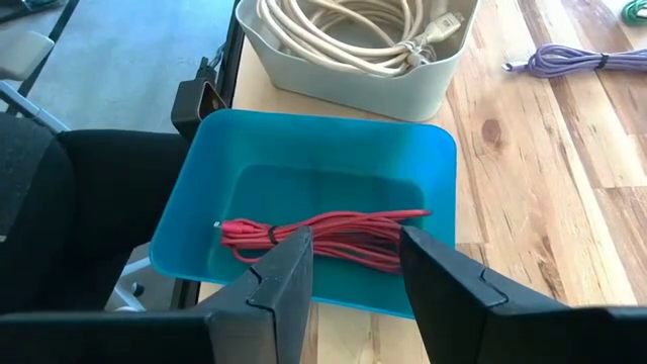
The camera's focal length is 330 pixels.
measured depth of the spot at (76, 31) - 1.729 metres
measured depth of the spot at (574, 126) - 0.287 metres
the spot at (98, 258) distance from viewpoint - 0.577 metres
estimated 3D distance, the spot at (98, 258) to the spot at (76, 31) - 1.762 metres
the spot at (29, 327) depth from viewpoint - 0.035 metres
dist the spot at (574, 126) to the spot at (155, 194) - 0.583 metres
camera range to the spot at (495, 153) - 0.284 metres
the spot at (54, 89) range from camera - 1.534 metres
